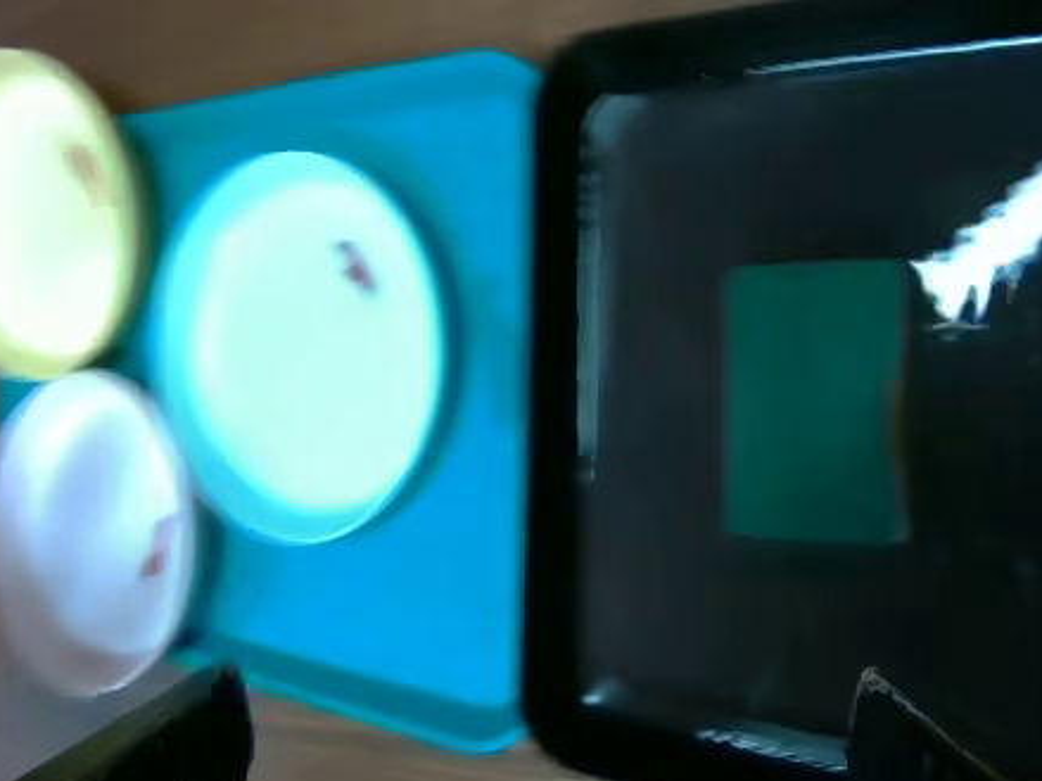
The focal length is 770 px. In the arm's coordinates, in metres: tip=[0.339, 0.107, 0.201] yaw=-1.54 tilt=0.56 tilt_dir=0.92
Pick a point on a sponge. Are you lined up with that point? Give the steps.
Sponge: pixel (815, 407)
Going straight down, the gripper lands at: (789, 487)
Offset right in the image ≈ 0.007 m
Offset up in the image ≈ 0.027 m
Image right, in the arm's axes = (cos(yaw), sin(yaw)) = (cos(-1.54), sin(-1.54)) = (0.031, -1.000)
Image up, in the arm's axes = (-sin(yaw), cos(yaw)) = (1.000, 0.031)
Move = offset right · image right + offset up · image up = 0.007 · (0.031, -1.000) + 0.027 · (1.000, 0.031) = (0.027, -0.006) m
New position = tip + move = (0.339, 0.107) + (0.027, -0.006) = (0.366, 0.101) m
Distance to move = √(0.027² + (-0.006)²) = 0.028 m
Lined up (within 0.02 m)? 0.028 ≥ 0.02, so no
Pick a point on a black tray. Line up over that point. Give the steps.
Black tray: pixel (566, 357)
Going straight down, the gripper lands at: (789, 487)
Offset right in the image ≈ -0.091 m
Offset up in the image ≈ 0.043 m
Image right, in the arm's axes = (cos(yaw), sin(yaw)) = (cos(-1.54), sin(-1.54)) = (0.031, -1.000)
Image up, in the arm's axes = (-sin(yaw), cos(yaw)) = (1.000, 0.031)
Move = offset right · image right + offset up · image up = -0.091 · (0.031, -1.000) + 0.043 · (1.000, 0.031) = (0.040, 0.092) m
New position = tip + move = (0.339, 0.107) + (0.040, 0.092) = (0.379, 0.199) m
Distance to move = √(0.040² + 0.092²) = 0.100 m
Lined up to begin with (within 0.02 m)? 0.100 ≥ 0.02, so no
